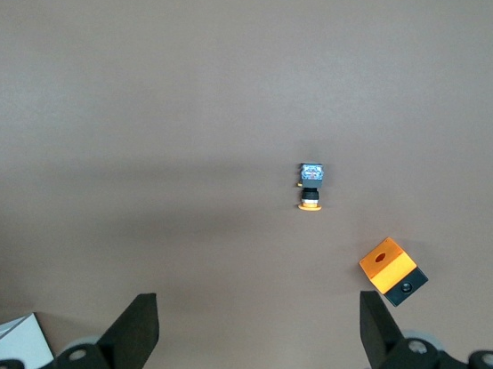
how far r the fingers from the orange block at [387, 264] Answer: 43.3 centimeters
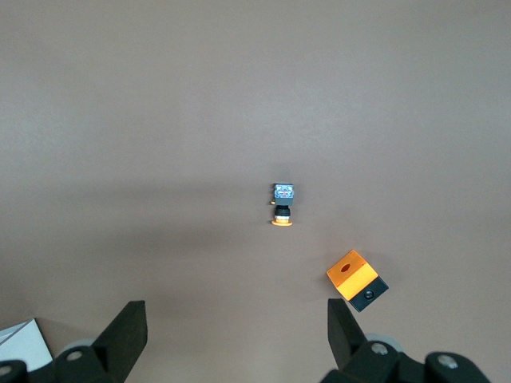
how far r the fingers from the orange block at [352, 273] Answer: 43.1 centimeters
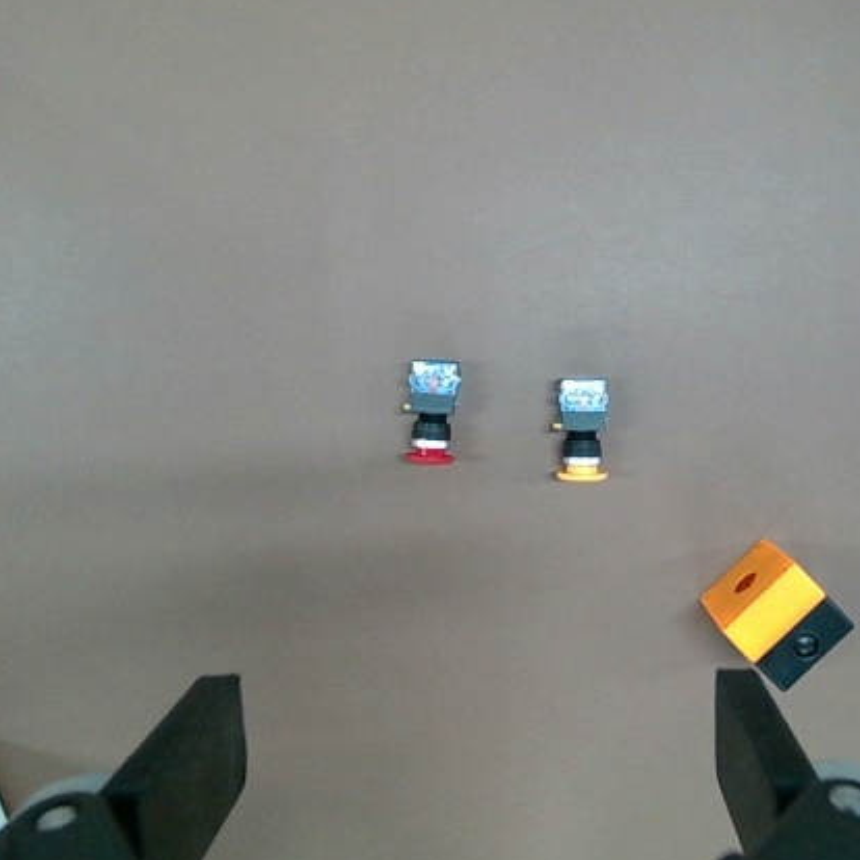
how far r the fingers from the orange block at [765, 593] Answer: 44.6 centimeters
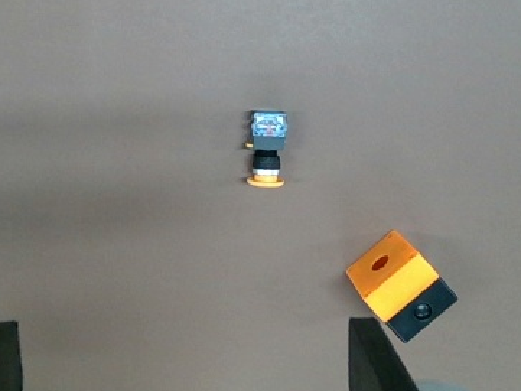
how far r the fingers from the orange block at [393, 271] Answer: 43.2 centimeters
